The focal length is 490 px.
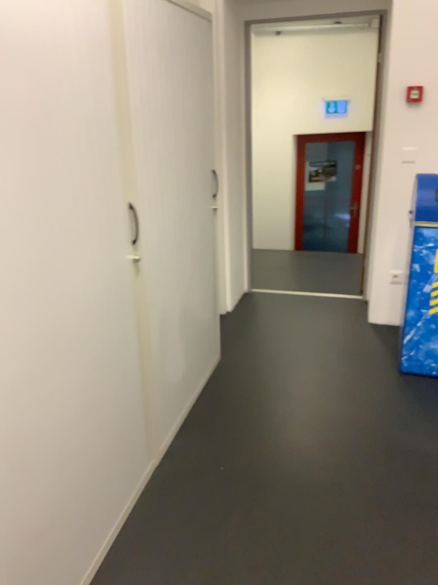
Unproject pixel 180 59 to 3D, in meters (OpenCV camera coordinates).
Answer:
(-0.16, -0.98, 2.14)

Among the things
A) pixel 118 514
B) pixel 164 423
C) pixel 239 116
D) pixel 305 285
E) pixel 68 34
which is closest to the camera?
pixel 68 34

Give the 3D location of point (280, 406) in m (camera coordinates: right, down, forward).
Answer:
(0.32, 0.62, 2.54)

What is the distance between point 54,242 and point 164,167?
0.87m

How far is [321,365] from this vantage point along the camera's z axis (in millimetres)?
2930

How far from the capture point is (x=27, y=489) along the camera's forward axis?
1.27m

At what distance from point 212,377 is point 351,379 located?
0.79 metres

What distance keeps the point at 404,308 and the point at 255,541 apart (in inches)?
58.7

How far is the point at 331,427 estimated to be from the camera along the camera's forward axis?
236cm

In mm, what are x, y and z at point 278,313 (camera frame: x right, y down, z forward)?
(455, 204, 3713)

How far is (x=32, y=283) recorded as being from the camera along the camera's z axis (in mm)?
1218

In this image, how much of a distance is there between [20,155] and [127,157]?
0.58 meters

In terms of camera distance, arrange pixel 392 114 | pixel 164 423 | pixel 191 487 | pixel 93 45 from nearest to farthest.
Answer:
1. pixel 93 45
2. pixel 191 487
3. pixel 164 423
4. pixel 392 114

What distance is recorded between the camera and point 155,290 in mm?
2055

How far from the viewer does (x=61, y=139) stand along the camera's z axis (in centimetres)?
131

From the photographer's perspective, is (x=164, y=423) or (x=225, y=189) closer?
(x=164, y=423)

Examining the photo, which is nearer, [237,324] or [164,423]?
[164,423]

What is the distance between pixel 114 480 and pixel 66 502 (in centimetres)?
33

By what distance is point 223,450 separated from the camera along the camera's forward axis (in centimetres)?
222

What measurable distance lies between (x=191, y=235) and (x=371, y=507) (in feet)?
4.80

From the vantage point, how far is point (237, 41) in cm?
341

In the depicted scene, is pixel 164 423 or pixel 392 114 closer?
pixel 164 423

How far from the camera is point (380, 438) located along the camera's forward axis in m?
2.26
